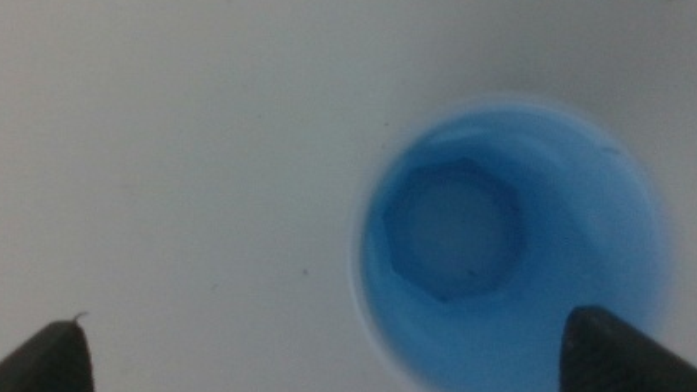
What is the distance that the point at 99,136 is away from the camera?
0.814 ft

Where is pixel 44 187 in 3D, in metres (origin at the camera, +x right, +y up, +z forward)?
(-0.100, 0.003, 0.248)

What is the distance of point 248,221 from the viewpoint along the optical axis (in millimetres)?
249

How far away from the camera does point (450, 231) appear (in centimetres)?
24.7

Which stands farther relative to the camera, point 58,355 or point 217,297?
point 217,297

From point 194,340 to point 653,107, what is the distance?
0.165 meters

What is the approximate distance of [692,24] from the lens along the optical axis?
9.82 inches

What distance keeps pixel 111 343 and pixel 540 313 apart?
5.33 inches

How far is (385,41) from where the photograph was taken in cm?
24.8

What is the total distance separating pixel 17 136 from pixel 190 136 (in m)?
0.057

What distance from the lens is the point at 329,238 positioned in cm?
25.0

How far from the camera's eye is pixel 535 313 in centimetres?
21.7

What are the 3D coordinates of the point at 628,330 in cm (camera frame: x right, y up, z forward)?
(3.8, -1.8, 10.8)

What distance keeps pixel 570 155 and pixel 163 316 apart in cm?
13.8

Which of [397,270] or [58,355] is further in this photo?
[397,270]

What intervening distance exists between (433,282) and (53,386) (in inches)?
6.32

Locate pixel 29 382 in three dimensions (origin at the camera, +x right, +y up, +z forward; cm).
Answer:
(-3.9, -2.3, 9.4)

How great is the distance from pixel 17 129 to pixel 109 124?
3.0cm

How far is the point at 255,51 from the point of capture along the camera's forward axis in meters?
0.248

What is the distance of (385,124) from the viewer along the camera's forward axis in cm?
24.9
